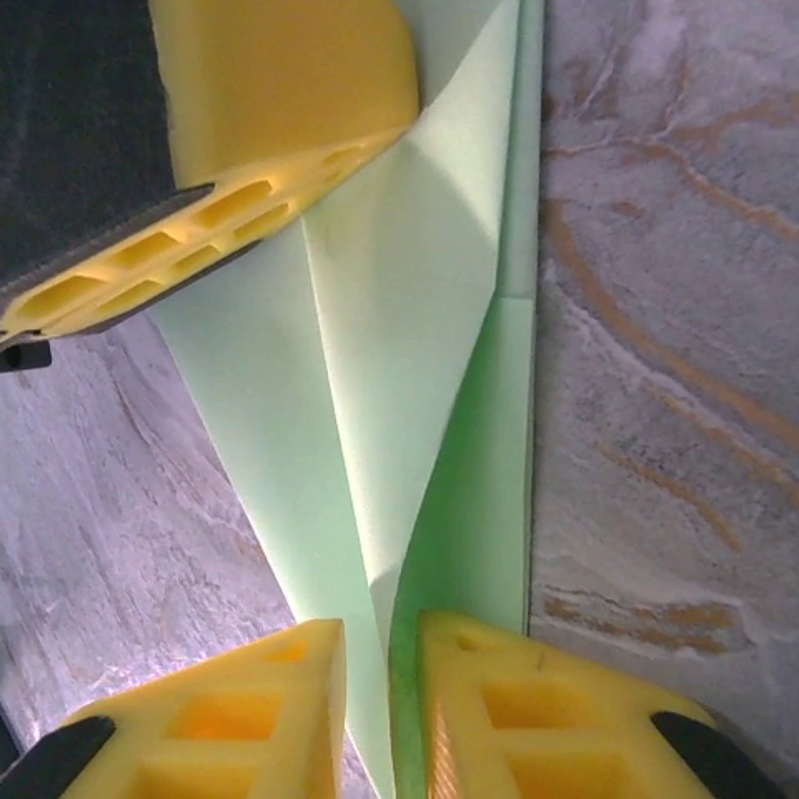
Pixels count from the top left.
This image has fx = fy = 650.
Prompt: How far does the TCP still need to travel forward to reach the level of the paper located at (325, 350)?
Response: Only counting the approach direction, the paper located at (325, 350) is forward of the fingertip plane by 32 millimetres.

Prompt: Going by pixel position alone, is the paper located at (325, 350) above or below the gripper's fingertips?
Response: In the frame, the paper located at (325, 350) is above the gripper's fingertips.

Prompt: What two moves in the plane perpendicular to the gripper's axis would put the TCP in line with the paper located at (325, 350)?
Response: To center the paper located at (325, 350) on the tool axis, the gripper moves 9 millimetres left and 33 millimetres up.

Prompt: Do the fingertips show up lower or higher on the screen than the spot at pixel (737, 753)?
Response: In the picture, the fingertips appear higher than the spot at pixel (737, 753).

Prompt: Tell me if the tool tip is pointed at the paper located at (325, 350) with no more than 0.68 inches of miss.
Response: No

